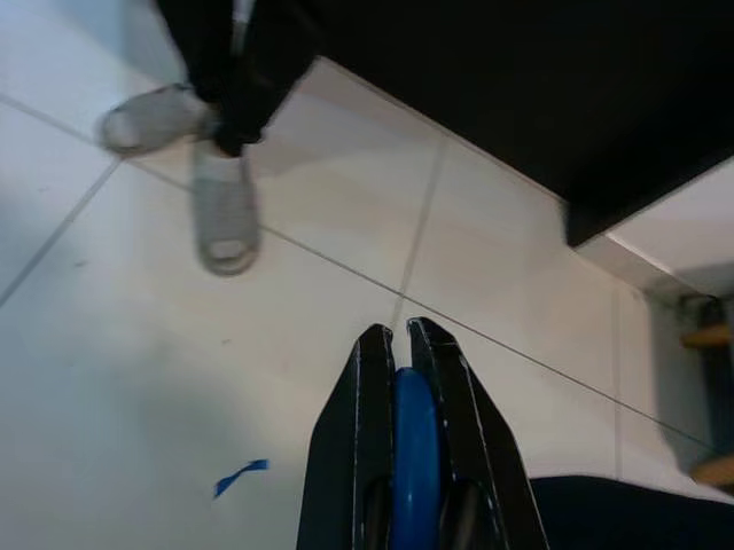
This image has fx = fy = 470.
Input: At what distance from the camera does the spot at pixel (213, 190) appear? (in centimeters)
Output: approximately 74.8 centimeters
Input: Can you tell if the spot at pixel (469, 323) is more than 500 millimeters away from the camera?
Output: yes
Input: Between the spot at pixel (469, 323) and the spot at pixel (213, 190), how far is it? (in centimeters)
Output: approximately 53.8 centimeters
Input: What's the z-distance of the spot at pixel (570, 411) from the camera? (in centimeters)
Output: approximately 94.3 centimeters
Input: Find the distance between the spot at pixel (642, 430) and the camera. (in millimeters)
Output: approximately 1005 millimeters
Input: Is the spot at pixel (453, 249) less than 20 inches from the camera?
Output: no
